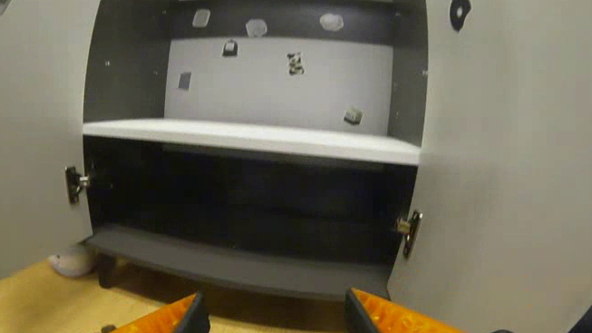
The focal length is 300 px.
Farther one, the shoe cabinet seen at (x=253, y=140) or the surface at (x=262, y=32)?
The surface at (x=262, y=32) is further away.
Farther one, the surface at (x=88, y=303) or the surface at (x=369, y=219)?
The surface at (x=369, y=219) is further away.
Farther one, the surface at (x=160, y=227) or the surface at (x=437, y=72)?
The surface at (x=160, y=227) is further away.
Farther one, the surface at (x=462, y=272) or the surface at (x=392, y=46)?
The surface at (x=392, y=46) is further away.
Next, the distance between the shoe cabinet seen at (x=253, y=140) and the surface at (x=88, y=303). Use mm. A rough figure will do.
Around 409 mm.
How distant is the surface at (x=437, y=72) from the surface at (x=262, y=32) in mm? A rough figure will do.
That's roughly 414 mm.
